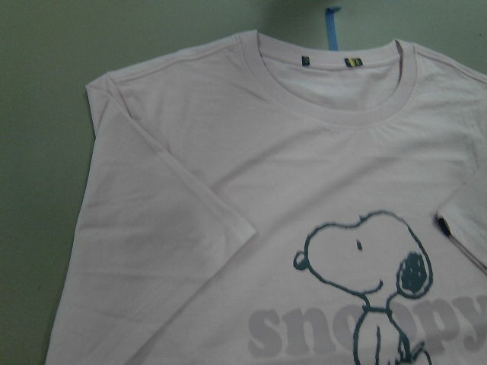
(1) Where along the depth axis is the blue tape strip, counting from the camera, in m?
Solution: Close to 0.369m.
